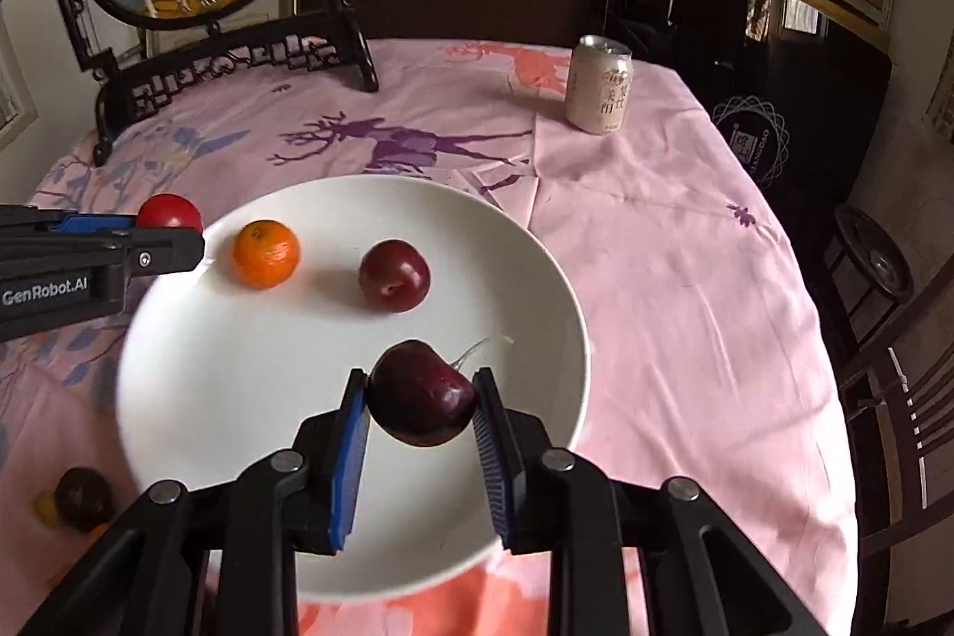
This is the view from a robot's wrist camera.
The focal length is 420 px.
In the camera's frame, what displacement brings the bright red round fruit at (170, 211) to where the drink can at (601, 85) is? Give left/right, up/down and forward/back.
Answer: right by 0.27 m; up by 0.15 m; forward by 0.19 m
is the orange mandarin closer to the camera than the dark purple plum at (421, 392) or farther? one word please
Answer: farther
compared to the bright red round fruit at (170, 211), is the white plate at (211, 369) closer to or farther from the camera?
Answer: farther
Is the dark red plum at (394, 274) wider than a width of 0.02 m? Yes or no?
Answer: yes
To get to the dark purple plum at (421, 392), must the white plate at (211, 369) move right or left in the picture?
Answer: right
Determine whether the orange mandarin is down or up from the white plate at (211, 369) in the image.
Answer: up
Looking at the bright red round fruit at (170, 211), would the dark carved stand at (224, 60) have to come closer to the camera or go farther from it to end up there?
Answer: closer
